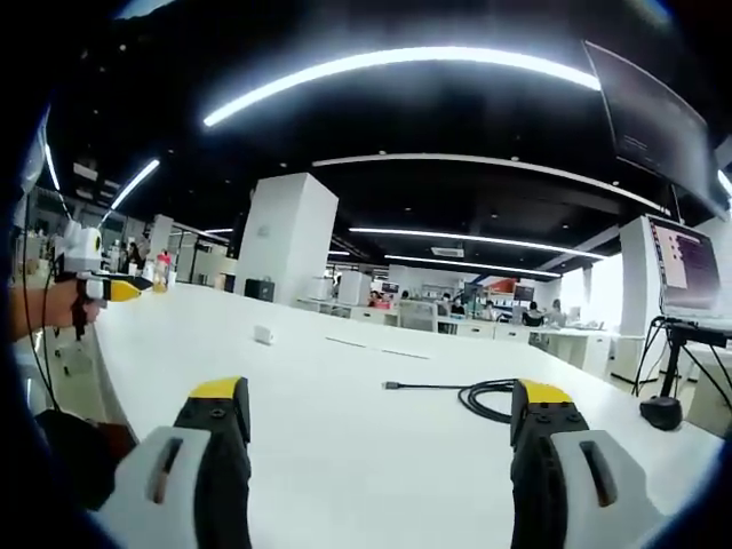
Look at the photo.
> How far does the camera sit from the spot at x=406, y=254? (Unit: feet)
18.5 ft
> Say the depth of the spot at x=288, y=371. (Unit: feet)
1.1 ft
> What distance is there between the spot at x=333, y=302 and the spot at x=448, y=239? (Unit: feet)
10.8 ft
